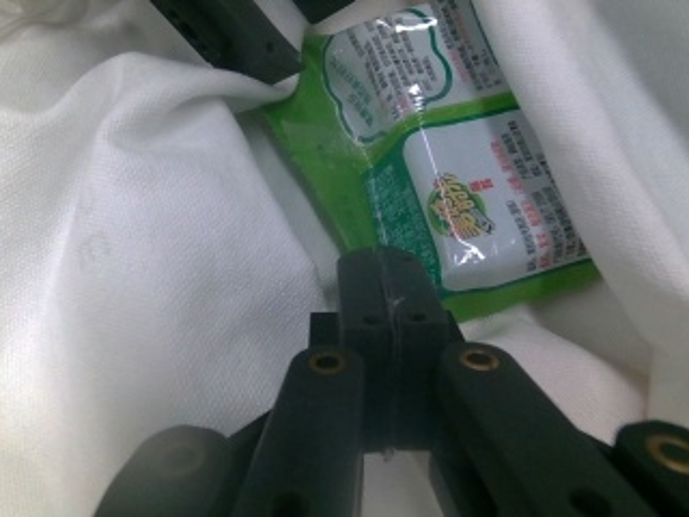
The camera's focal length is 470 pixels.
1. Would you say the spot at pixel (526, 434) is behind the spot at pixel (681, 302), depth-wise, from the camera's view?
no
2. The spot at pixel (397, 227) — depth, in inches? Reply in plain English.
I'd say 4.9 in.
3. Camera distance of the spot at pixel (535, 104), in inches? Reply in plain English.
The camera is 4.5 in from the spot at pixel (535, 104).
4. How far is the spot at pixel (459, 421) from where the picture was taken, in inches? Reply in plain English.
The camera is 2.5 in from the spot at pixel (459, 421).
